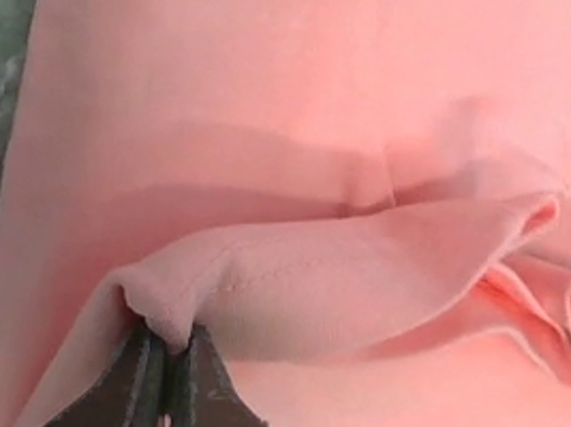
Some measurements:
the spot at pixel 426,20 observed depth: 21.0 centimeters
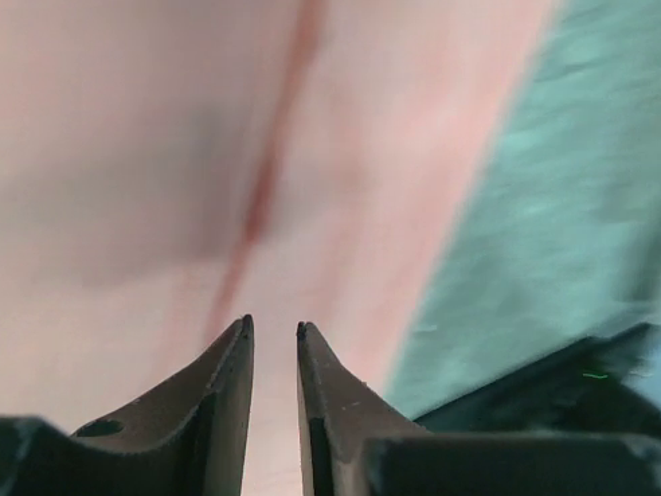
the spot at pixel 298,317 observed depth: 22.8 centimeters
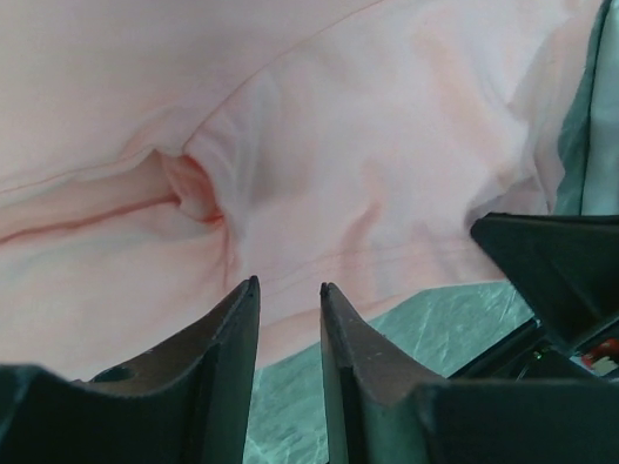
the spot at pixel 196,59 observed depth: 16.9 centimeters
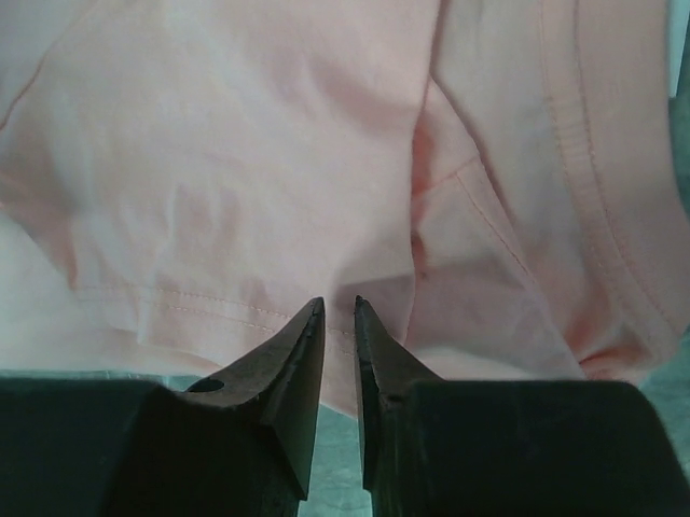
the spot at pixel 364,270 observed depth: 14.4 centimeters
